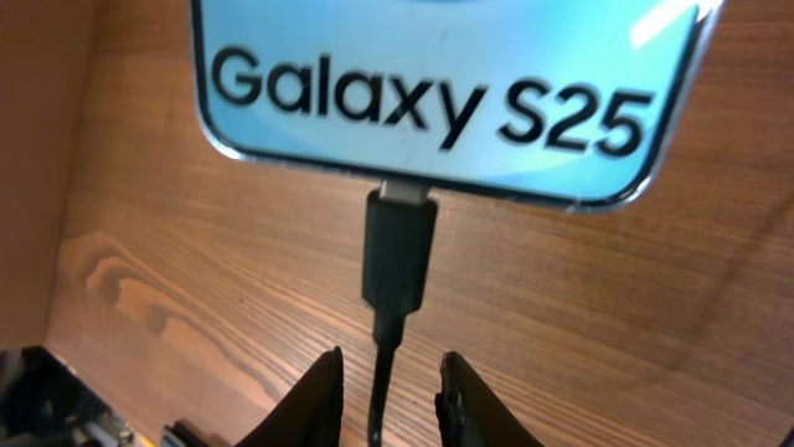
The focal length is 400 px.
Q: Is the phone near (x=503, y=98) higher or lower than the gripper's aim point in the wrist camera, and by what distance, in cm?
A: Up: 6.4 centimetres
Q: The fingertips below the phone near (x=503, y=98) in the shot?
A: Yes
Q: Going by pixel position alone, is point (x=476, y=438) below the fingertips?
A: Yes
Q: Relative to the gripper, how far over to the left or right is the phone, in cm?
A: Right: 1.5 centimetres
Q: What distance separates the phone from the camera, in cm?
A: 5.5 centimetres
